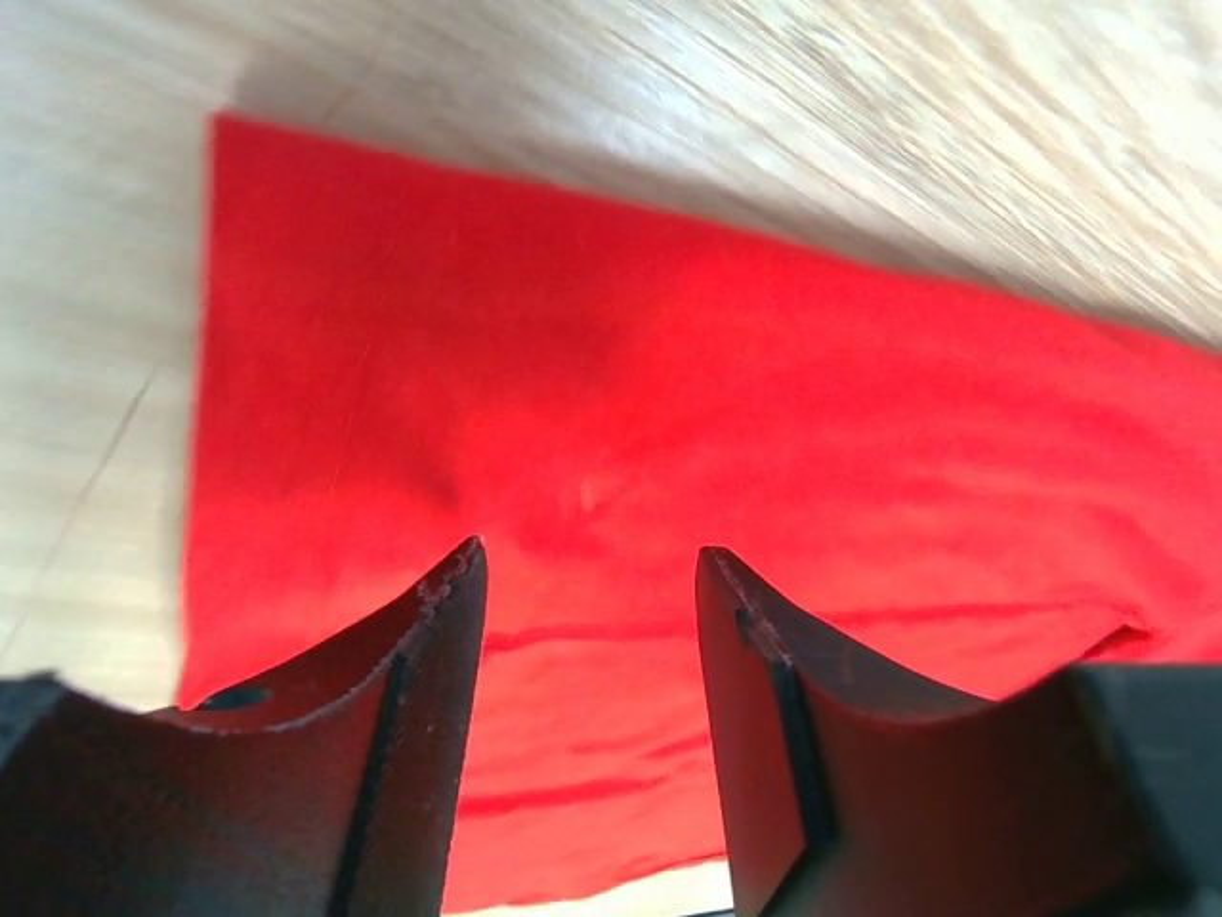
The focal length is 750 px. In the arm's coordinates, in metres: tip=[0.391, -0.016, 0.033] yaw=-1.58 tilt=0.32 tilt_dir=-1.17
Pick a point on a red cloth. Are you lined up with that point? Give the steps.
Red cloth: at (600, 386)
Going straight down, the gripper lands at: (566, 479)
Error right in the image ≈ 0.008 m
Error up in the image ≈ 0.024 m
Image right, in the arm's axes = (cos(yaw), sin(yaw)) = (cos(-1.58), sin(-1.58)) = (-0.009, -1.000)
Image up, in the arm's axes = (-sin(yaw), cos(yaw)) = (1.000, -0.009)
Move = error right × image right + error up × image up = 0.008 × (-0.009, -1.000) + 0.024 × (1.000, -0.009) = (0.024, -0.008) m
Goal = tip + move = (0.391, -0.016) + (0.024, -0.008) = (0.415, -0.024) m
Distance to move = √(0.024² + (-0.008)²) = 0.025 m
Lined up (within 0.02 m)? 0.025 ≥ 0.02, so no
